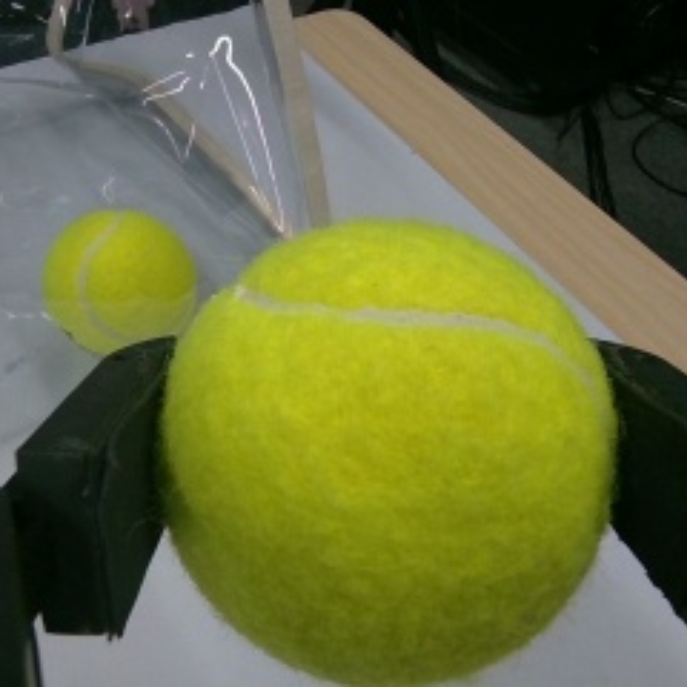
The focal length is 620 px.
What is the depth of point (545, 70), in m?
1.516
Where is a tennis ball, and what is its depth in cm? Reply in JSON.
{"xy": [390, 422], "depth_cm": 6.9}
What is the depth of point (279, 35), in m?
0.293
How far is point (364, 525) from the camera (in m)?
0.068
